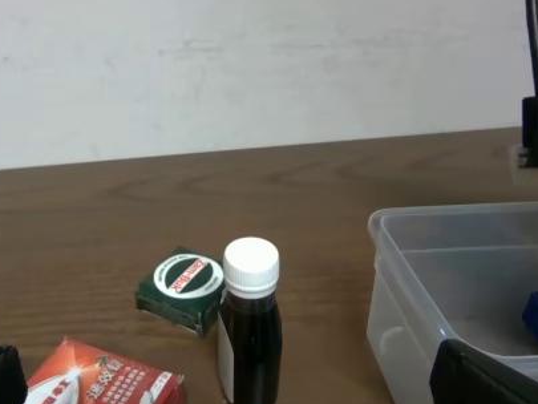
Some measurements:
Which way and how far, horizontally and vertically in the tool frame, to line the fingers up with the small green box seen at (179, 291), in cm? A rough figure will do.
Move 3 cm to the left and 13 cm down.
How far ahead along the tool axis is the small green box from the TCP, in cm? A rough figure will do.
Around 20 cm to go.
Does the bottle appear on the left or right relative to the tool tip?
right
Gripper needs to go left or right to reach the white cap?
Right, no doubt.
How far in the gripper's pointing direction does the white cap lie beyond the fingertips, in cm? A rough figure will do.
Estimated 12 cm.
